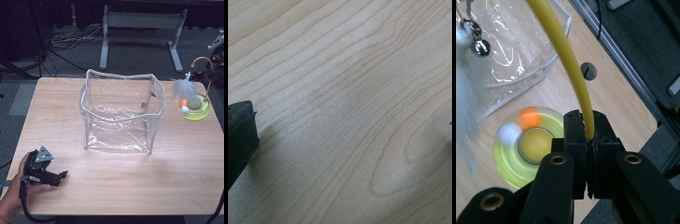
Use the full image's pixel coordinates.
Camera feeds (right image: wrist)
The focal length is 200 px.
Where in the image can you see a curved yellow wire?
(568, 56)

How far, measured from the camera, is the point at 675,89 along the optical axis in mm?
1533

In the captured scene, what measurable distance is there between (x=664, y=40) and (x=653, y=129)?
1.32 meters

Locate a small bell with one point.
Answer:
(481, 48)

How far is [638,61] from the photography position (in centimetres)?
148.1

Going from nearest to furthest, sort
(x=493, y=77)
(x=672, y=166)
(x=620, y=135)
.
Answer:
(x=493, y=77) → (x=620, y=135) → (x=672, y=166)

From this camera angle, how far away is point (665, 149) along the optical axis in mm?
1423

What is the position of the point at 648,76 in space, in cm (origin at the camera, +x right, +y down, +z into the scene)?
(59.4, -26.5, 149.5)

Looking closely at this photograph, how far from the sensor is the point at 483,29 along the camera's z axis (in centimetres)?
43.5

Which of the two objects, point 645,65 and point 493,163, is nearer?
point 493,163

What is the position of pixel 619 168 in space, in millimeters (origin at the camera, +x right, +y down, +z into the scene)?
(17, 19, 68)

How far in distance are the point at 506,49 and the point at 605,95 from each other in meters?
0.27

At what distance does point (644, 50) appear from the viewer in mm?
1520

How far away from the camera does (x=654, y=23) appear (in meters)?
1.60

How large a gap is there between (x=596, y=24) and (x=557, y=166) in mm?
1438

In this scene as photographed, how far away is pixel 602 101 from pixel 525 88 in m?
0.20

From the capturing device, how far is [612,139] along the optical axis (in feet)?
0.27

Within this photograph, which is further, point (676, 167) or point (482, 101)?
point (676, 167)

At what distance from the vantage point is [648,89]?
1.44m
